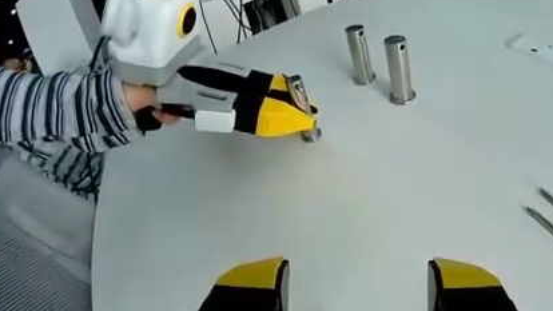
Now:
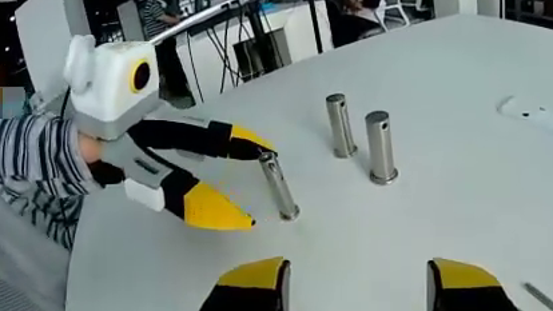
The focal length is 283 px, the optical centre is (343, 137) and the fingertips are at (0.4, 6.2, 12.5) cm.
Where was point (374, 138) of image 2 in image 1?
[393, 60]
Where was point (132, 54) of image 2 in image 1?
out of view
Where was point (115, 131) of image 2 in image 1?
[164, 76]
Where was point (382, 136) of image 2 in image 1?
[400, 58]
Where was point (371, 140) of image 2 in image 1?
[390, 62]
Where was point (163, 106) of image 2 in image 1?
[203, 50]
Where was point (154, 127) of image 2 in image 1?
[194, 71]
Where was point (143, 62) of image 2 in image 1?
[190, 6]
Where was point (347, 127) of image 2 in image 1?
[367, 56]
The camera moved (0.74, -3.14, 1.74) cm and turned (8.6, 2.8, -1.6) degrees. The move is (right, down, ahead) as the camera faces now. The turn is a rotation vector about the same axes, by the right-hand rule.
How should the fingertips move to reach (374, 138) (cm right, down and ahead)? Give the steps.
In image 1: (393, 60)
Lens distortion: too large to triangulate
Depth: about 23.0 cm
Right of the camera = (x - centre x) * depth / focal length = (374 - 343) * 23.0 / 283 = 2.5 cm
Down from the camera = (y - centre y) * depth / focal length = (138 - 137) * 23.0 / 283 = 0.1 cm
From the fingertips = (right, down, depth) - fingertips = (2.5, 0.1, 23.0) - (0.4, 6.2, 12.5) = (2.1, -6.1, 10.5) cm
Is that point where the fingertips would close? no
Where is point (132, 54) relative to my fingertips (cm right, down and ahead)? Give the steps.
In image 1: out of view, so can't triangulate
Depth: about 15.6 cm
Right of the camera: about -15.3 cm
Down from the camera: about -6.1 cm
From the fingertips = (right, down, depth) - fingertips = (-15.3, -6.1, 15.6) - (0.4, 6.2, 12.5) = (-15.7, -12.3, 3.1) cm
Is that point where the fingertips would close? no
